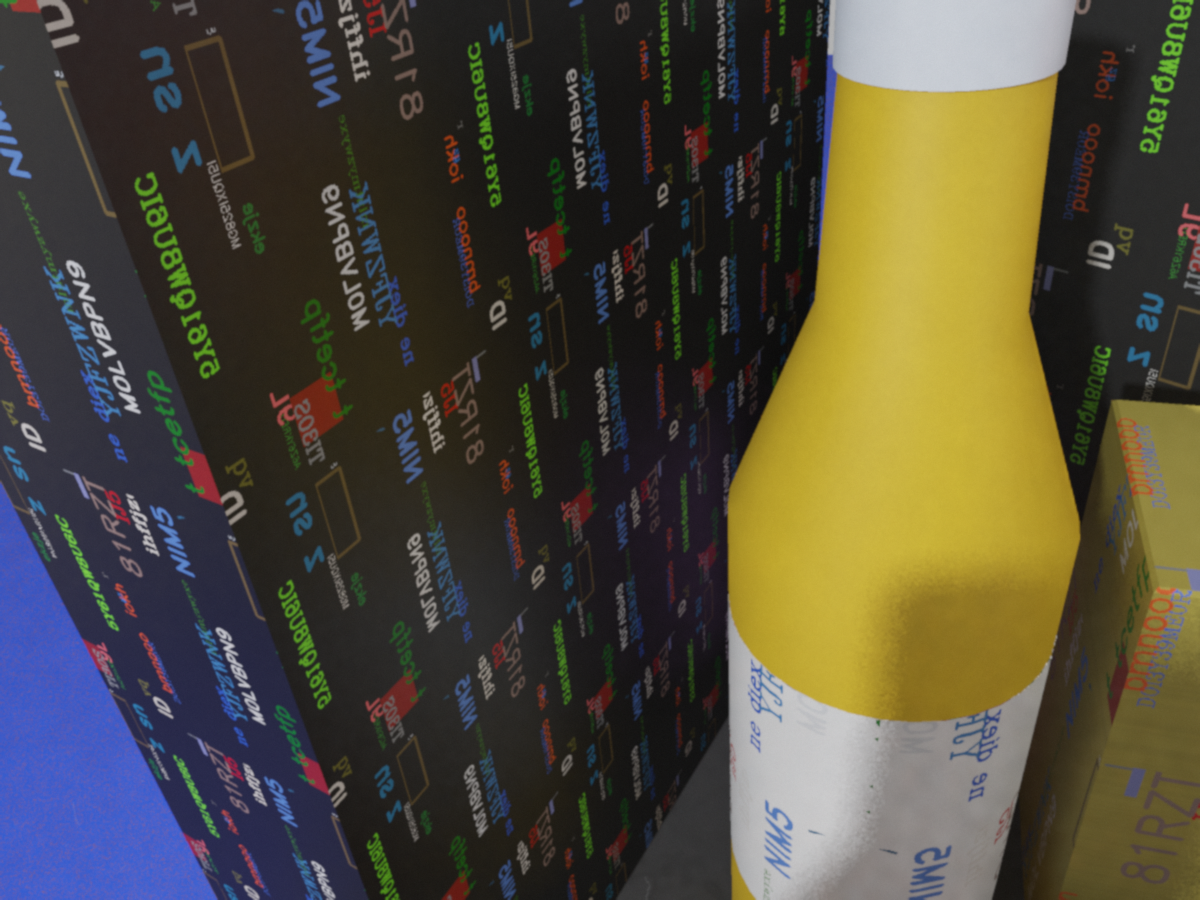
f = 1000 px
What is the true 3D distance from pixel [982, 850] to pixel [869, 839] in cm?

I'd say 2.6 cm.

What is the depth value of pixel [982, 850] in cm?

I'd estimate 19.5 cm.

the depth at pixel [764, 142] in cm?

Estimated at 23.3 cm.

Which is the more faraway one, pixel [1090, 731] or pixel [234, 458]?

It would be pixel [1090, 731].

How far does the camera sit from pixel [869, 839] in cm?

Its depth is about 18.7 cm.

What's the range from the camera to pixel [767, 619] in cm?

Maybe 17.3 cm.

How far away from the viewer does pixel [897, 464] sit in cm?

Pixel [897, 464] sits about 14.9 cm away.

